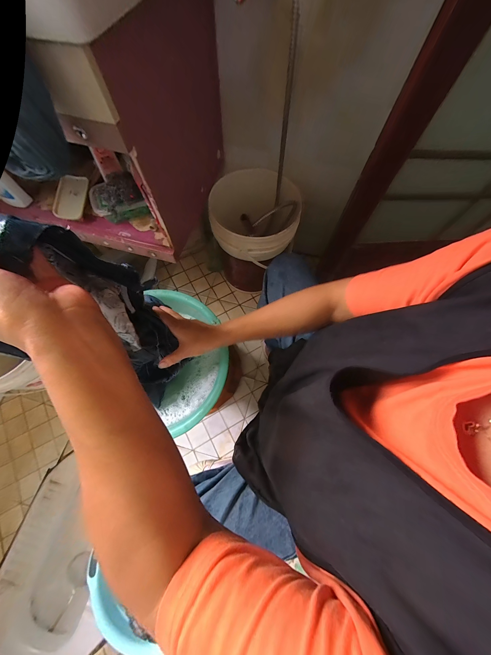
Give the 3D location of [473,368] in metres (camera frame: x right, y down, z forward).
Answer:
(0.160, 0.029, 0.154)

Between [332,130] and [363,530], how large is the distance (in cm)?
100.9

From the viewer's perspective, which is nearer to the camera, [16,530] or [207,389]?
[207,389]

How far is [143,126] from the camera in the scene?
68.0cm

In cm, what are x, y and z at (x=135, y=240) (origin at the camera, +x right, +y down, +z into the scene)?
(-29.8, -23.6, 59.6)

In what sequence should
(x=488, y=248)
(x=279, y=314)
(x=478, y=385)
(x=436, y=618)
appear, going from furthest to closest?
(x=279, y=314) > (x=488, y=248) > (x=478, y=385) > (x=436, y=618)

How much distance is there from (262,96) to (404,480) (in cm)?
80.2

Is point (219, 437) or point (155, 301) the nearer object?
point (155, 301)

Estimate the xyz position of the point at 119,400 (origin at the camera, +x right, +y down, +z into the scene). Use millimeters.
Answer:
(-93, 54, 163)

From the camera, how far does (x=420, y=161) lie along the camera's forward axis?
48.3 cm

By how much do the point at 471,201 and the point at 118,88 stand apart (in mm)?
1007

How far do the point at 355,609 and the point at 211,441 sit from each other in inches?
29.61

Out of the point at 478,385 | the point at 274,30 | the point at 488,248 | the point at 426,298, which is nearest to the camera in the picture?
the point at 478,385

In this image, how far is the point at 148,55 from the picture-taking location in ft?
1.735

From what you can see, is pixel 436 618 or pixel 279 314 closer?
pixel 436 618

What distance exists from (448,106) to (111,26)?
75.2 cm

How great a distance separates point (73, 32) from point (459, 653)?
40.87 inches

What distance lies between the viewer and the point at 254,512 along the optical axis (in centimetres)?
38.2

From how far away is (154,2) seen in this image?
43.6 cm

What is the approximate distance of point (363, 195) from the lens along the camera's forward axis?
581 mm

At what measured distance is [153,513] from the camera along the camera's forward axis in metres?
0.162

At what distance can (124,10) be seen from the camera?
1.509 feet

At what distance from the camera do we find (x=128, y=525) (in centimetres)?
15.3
